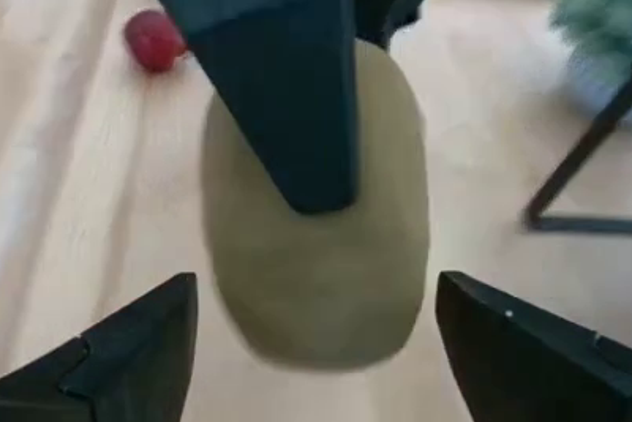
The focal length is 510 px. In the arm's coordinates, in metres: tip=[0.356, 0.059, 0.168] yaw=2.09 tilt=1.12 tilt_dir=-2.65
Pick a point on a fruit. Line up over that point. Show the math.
Fruit: at (310, 218)
Where the gripper would land: (316, 294)
Gap right in the picture ~ -0.004 m
Gap up in the picture ~ 0.001 m
Picture right, in the arm's axes = (cos(yaw), sin(yaw)) = (cos(2.09), sin(2.09)) = (-0.496, 0.868)
Picture up, in the arm's axes = (-sin(yaw), cos(yaw)) = (-0.868, -0.496)
Move = gap right * picture right + gap up * picture up = -0.004 * (-0.496, 0.868) + 0.001 * (-0.868, -0.496) = (0.001, -0.004) m
Goal = tip + move = (0.356, 0.059) + (0.001, -0.004) = (0.357, 0.055) m
Length of the move = sqrt(0.001**2 + (-0.004)**2) = 0.004 m
Lined up before the move (within 0.02 m)? 0.004 < 0.02, so yes
